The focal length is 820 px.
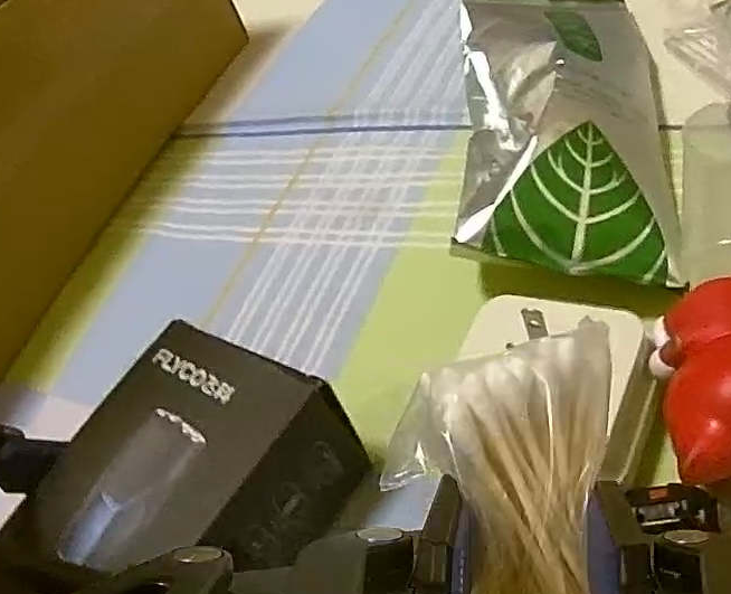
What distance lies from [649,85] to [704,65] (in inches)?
1.48

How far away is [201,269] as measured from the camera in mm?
388

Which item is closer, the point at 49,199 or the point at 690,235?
the point at 690,235

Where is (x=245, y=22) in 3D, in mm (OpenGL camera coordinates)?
(-87, 185, -547)

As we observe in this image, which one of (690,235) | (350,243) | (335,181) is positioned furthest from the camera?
(335,181)

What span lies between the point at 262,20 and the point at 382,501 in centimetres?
37.6

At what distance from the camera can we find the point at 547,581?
13.2 cm

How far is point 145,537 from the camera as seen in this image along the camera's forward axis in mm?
238

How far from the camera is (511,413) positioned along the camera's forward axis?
0.15 metres

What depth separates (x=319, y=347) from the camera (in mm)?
328

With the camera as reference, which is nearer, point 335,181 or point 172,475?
point 172,475

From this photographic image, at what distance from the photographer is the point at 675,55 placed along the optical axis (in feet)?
1.20

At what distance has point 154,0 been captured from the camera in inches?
17.60

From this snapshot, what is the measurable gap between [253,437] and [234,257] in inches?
6.00

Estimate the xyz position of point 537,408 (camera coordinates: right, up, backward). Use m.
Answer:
(0.030, -0.020, -0.146)

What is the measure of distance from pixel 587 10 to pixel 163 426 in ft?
0.86

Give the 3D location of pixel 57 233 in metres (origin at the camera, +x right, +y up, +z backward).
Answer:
(-0.162, 0.032, -0.415)

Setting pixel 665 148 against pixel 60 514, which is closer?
pixel 60 514

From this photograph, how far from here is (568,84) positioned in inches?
12.19

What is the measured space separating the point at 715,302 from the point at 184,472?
168 millimetres

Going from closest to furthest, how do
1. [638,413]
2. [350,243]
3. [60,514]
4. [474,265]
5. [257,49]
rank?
[638,413] → [60,514] → [474,265] → [350,243] → [257,49]

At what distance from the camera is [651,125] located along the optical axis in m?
0.32

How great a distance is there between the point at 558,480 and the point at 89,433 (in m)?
0.19
